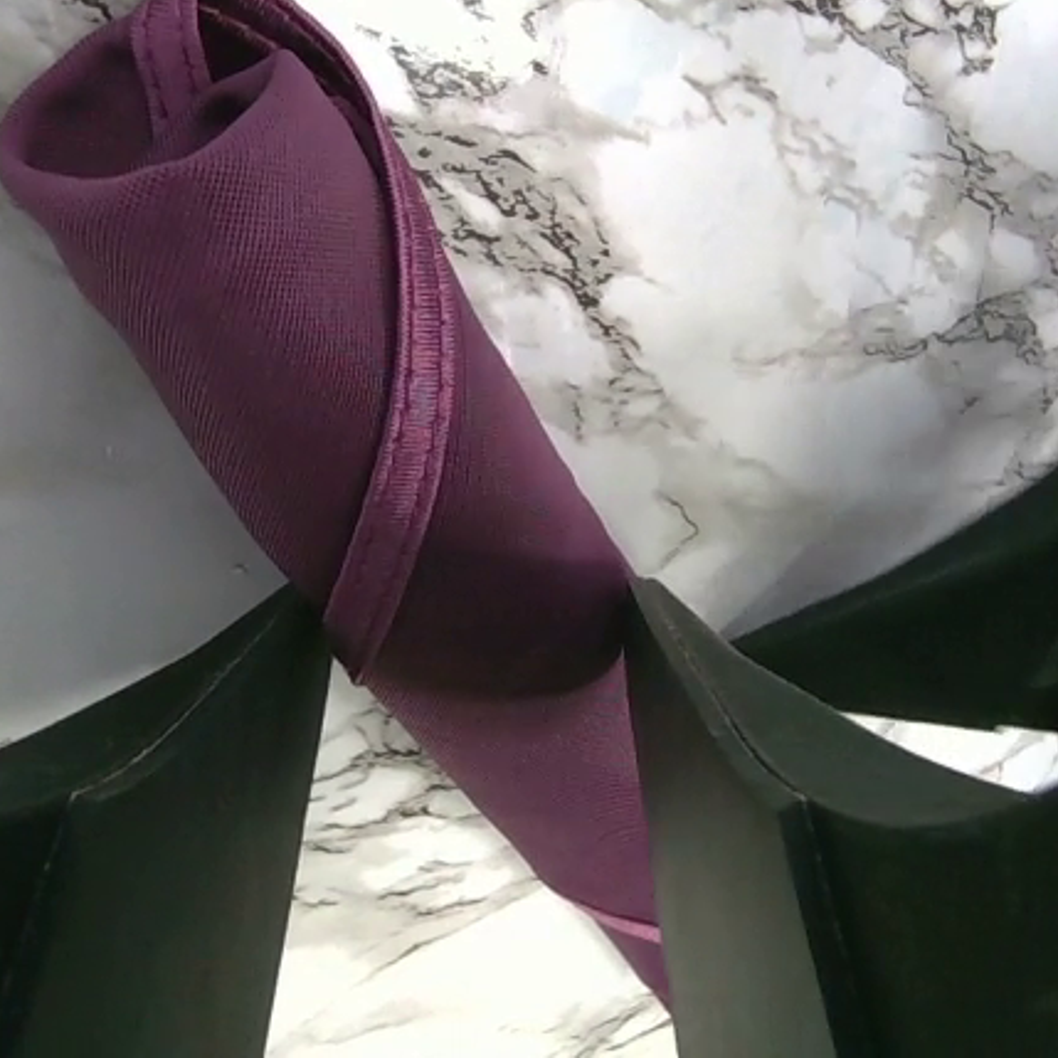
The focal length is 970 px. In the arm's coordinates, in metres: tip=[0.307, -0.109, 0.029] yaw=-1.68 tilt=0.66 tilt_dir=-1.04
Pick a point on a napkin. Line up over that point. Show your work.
Napkin: pixel (205, 159)
Going straight down, the gripper lands at: (475, 599)
Error right in the picture ≈ -0.033 m
Error up in the picture ≈ 0.070 m
Picture right, in the arm's axes = (cos(yaw), sin(yaw)) = (cos(-1.68), sin(-1.68)) = (-0.109, -0.994)
Picture up, in the arm's axes = (-sin(yaw), cos(yaw)) = (0.994, -0.109)
Move = error right * picture right + error up * picture up = -0.033 * (-0.109, -0.994) + 0.070 * (0.994, -0.109) = (0.073, 0.025) m
Target = tip + move = (0.307, -0.109) + (0.073, 0.025) = (0.380, -0.084) m
Length of the move = sqrt(0.073^2 + 0.025^2) = 0.077 m
Lined up already (within 0.02 m)? 0.077 >= 0.02, so no
